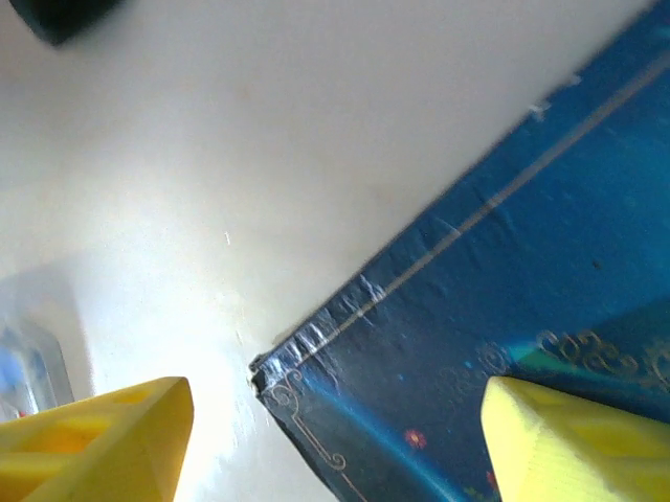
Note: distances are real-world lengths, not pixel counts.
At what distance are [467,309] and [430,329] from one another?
0.036 ft

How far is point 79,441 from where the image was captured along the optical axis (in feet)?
0.240

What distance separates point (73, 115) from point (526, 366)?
0.161 metres

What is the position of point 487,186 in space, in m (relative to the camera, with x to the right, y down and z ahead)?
(0.032, -0.013, 0.083)

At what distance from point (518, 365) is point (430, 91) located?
6.3 centimetres

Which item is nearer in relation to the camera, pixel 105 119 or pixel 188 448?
pixel 105 119

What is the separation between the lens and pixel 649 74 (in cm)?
6.5

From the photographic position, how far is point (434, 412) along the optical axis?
10.5cm

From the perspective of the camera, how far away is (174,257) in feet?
0.471

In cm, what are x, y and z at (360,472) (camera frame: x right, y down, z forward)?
(0.9, 6.8, 12.4)

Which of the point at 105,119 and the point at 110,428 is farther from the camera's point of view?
the point at 105,119

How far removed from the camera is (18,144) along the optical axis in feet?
0.540

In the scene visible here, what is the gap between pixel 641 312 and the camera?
0.249 feet

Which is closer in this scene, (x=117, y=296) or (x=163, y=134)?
(x=163, y=134)

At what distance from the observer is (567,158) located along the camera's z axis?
7.4cm

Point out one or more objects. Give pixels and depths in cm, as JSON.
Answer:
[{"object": "dark blue book", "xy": [523, 303], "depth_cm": 8.6}]

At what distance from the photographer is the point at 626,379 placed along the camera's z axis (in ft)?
0.266

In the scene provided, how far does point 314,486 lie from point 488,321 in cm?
10.5
